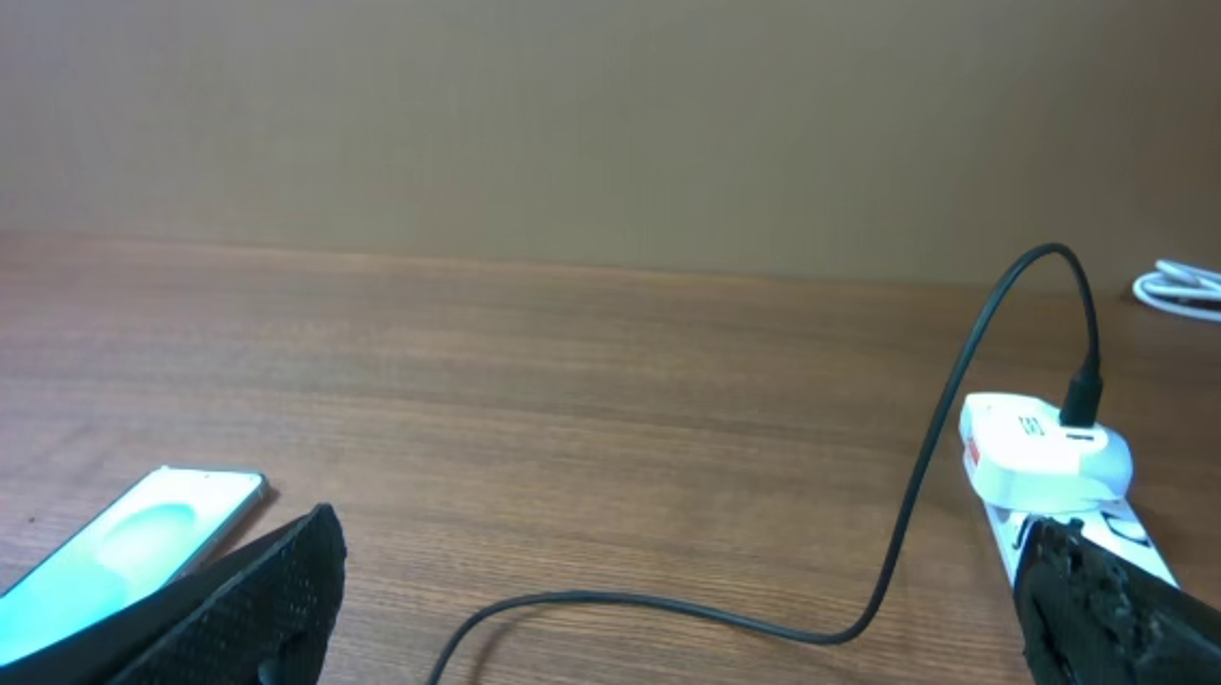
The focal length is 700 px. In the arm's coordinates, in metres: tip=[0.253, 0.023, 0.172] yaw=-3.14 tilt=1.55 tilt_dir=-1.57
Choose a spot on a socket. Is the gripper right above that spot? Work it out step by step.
Socket: at (1051, 455)
Where the gripper would land: below the image
Error right in the image: about 0.174 m
Error up in the image: about 0.194 m
Image right, in the arm's axes = (cos(yaw), sin(yaw)) = (cos(-3.14), sin(-3.14)) = (-1.000, -0.002)
Image up, in the arm's axes = (-sin(yaw), cos(yaw)) = (0.002, -1.000)
Move = error right * image right + error up * image up = 0.174 * (-1.000, -0.002) + 0.194 * (0.002, -1.000) = (-0.174, -0.194) m
Target = tip + move = (0.253, 0.023) + (-0.174, -0.194) = (0.079, -0.171) m
Distance to move = sqrt((-0.174)^2 + (-0.194)^2) = 0.261 m
Lined up (within 0.02 m)? 0.261 >= 0.02, so no
